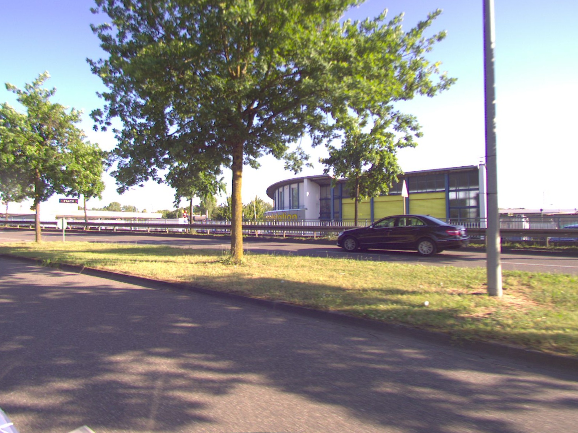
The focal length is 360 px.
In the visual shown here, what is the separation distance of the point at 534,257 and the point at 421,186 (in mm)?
19368

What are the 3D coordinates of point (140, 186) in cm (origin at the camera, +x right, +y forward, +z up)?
(-453, 1068, 89)

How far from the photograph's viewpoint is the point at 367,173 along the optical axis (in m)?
19.1

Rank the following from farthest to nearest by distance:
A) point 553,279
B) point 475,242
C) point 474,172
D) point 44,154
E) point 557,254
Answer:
point 474,172 > point 44,154 > point 557,254 > point 475,242 > point 553,279

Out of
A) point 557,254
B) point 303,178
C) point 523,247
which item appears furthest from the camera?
point 303,178

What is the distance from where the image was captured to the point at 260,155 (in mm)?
10074

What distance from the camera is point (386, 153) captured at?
17704 mm

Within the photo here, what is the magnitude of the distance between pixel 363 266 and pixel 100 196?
28.8 meters

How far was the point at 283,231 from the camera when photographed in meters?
24.5

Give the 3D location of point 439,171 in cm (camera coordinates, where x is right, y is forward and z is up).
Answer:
(1207, 3013, 353)

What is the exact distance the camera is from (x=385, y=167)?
1852cm

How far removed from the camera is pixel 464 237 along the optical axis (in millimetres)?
12559

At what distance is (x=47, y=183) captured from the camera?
14.8 meters

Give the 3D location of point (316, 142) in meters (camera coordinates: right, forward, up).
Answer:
(0.66, 8.79, 1.74)

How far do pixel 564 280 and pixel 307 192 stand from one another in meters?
27.6

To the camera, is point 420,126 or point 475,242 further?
point 475,242

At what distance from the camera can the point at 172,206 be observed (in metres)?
26.9

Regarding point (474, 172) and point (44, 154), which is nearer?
point (44, 154)

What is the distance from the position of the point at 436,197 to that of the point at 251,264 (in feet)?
82.7

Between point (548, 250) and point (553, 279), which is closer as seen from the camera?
point (553, 279)

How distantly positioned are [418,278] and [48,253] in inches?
469

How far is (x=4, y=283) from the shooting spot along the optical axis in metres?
7.67

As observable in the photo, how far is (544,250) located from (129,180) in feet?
46.9
